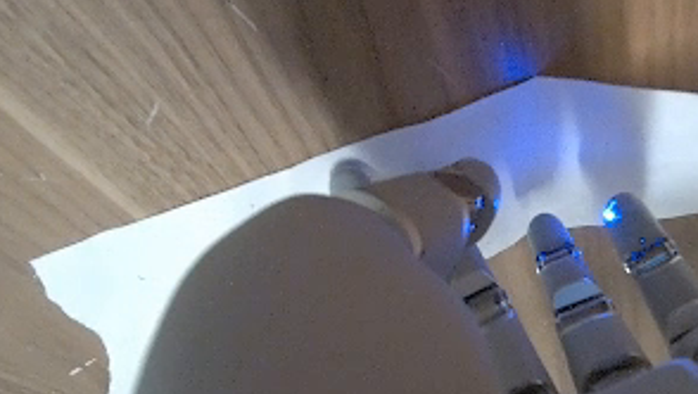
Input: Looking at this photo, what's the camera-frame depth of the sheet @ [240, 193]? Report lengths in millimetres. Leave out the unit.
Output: 164
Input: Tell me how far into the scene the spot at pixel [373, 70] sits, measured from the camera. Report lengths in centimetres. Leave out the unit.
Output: 14.6
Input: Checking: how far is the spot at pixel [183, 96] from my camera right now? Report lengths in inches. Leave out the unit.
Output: 5.6
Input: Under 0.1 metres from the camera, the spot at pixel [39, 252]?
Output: No.
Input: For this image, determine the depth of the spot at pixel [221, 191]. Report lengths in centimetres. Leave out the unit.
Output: 16.4
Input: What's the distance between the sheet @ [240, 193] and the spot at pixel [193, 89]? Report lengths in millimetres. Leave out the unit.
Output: 33
